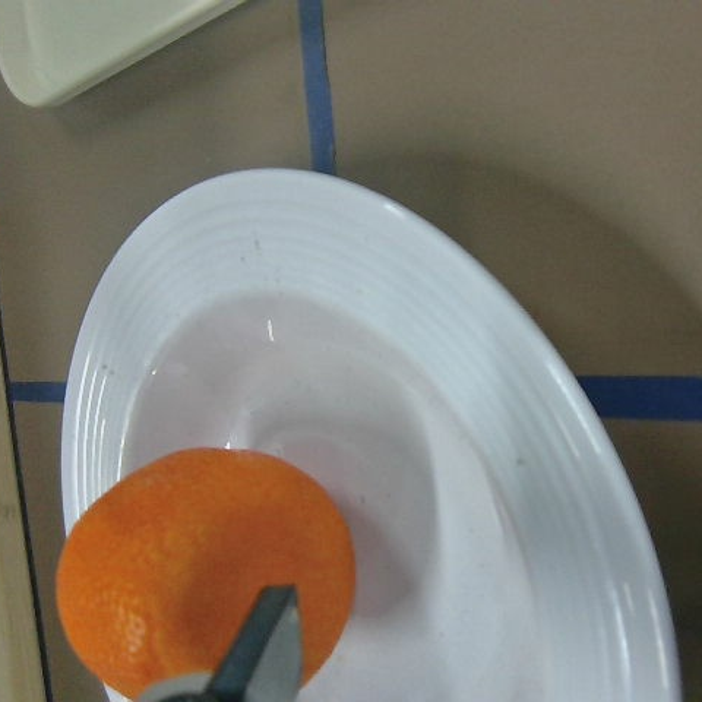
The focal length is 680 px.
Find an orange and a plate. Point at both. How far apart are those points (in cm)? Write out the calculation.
Orange: pixel (167, 562), depth ≈ 15.9 cm
Plate: pixel (284, 315), depth ≈ 18.3 cm
Offset in the image plane ≈ 6.3 cm
Depth offset = 18.3 - 15.9 = 2.4 cm
Distance = √(offset in the image plane² + depth offset²) = √(6.3² + 2.4²) = 6.7 cm
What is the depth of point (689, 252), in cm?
14.3
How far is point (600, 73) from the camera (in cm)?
14.9
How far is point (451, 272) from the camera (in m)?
0.138
